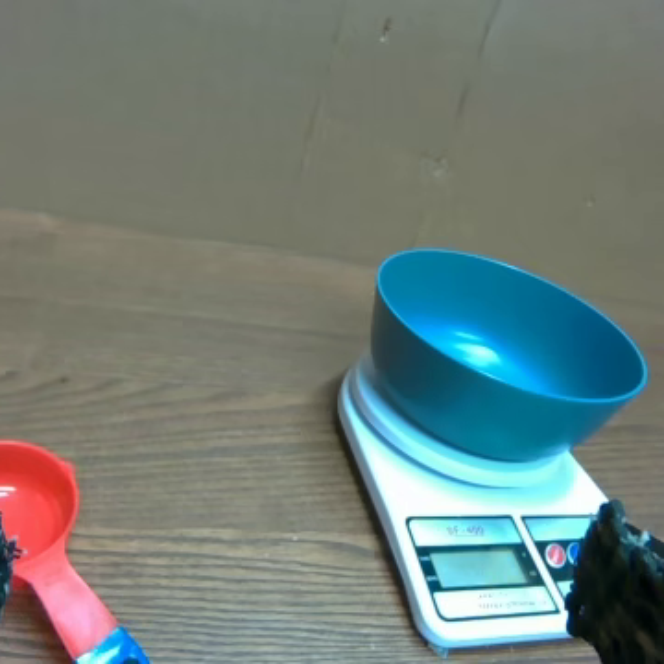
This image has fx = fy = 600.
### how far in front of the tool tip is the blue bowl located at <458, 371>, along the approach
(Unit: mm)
192 millimetres.

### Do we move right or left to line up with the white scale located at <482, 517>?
Right.

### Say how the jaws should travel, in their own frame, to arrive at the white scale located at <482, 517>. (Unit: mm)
Right: 98 millimetres / down: 161 millimetres / forward: 178 millimetres.

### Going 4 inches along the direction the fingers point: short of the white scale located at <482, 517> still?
Yes.

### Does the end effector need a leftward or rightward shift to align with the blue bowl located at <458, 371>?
Right.

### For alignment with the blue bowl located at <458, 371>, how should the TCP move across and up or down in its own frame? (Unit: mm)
Right: 78 millimetres / down: 78 millimetres.

